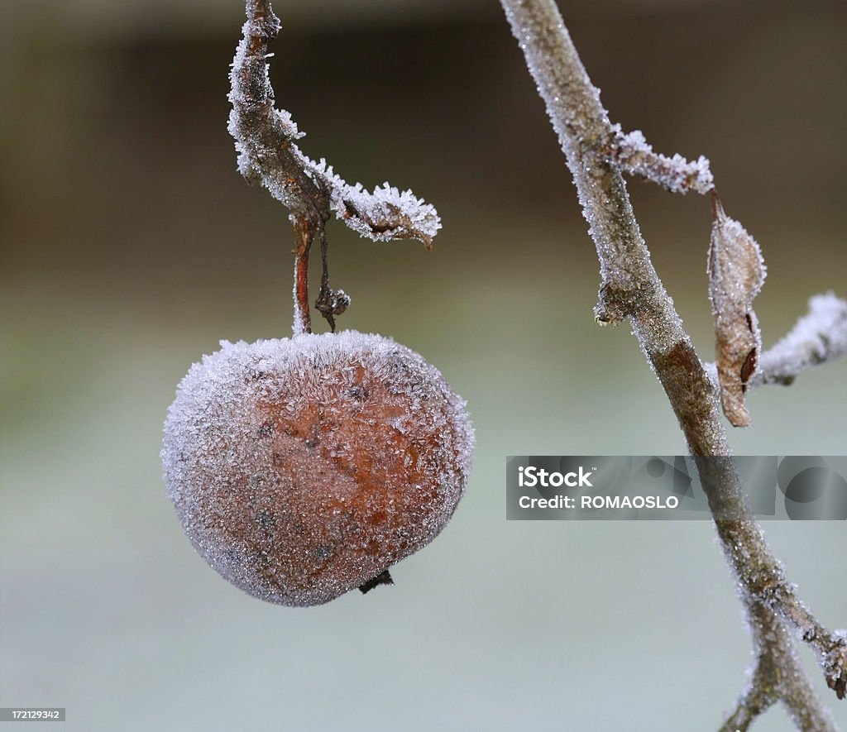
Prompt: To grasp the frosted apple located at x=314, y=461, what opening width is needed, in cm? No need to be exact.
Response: 6 cm.

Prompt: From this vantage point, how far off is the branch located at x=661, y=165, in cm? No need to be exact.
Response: 23 cm.

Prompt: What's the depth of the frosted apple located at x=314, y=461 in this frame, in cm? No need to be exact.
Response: 28 cm.

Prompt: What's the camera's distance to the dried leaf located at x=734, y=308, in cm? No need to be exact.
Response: 24 cm.

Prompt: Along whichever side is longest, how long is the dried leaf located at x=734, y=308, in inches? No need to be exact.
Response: 2 in.

